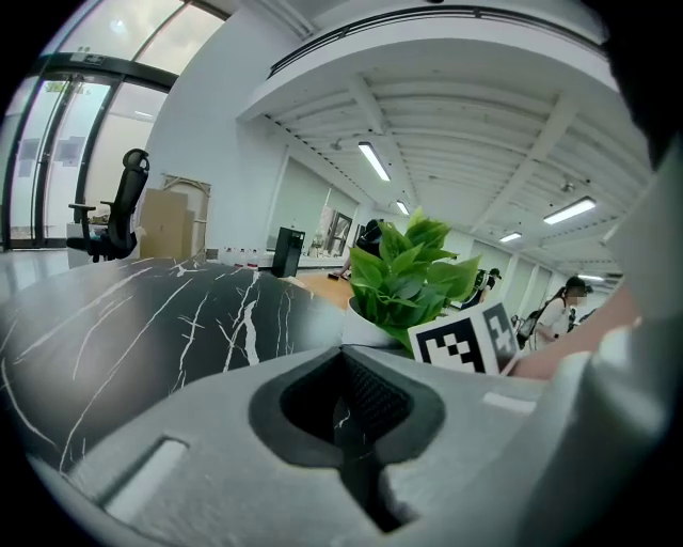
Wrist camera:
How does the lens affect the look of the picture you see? It has a wide fisheye look, with curved lines and dark corners.
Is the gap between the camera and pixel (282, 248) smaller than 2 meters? No
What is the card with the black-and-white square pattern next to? The potted green plant
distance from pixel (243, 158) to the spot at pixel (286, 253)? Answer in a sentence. I get 1.98 meters.
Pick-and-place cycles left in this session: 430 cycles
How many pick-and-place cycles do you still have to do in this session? I still have 430 cycles to do in this session.
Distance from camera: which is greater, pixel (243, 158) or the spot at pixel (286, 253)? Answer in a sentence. The more distant is the spot at pixel (286, 253).
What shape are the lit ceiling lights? Long, narrow rectangles
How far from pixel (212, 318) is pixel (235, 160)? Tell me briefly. Roughly 3.11 meters.
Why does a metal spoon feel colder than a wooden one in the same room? Metal conducts heat away from your hand faster than wood does.
